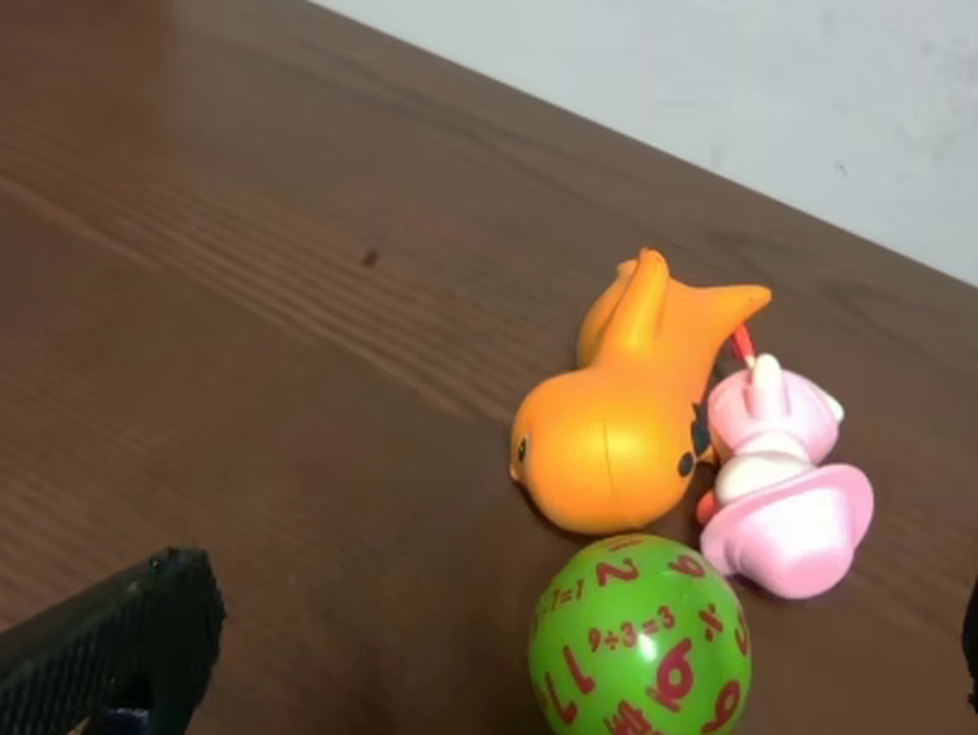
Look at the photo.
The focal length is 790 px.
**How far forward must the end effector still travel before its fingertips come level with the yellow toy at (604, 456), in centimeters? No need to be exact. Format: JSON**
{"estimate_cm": 15}

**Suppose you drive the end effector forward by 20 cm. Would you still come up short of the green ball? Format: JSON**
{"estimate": false}

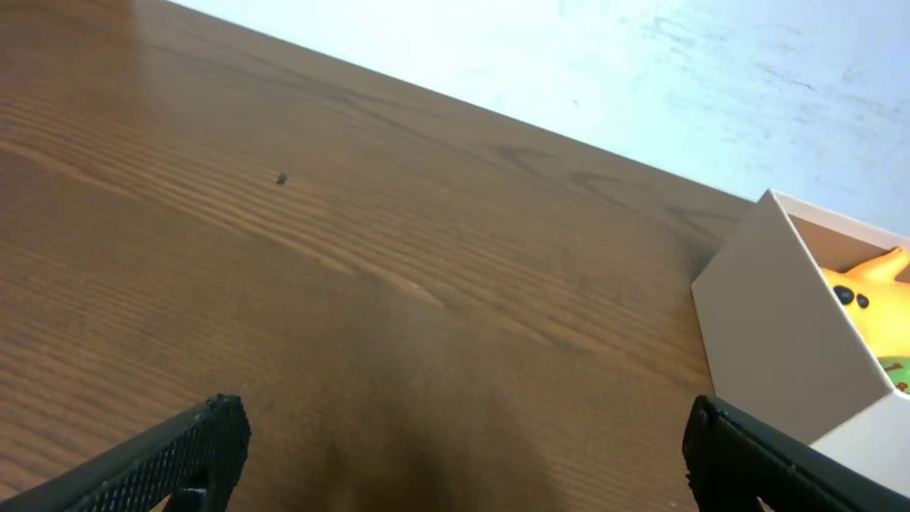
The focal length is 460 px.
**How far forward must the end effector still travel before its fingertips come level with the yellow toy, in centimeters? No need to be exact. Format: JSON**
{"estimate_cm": 20}

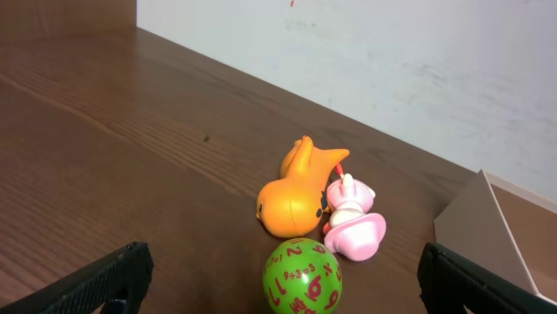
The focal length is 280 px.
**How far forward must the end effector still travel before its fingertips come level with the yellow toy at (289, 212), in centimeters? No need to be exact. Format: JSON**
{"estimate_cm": 15}

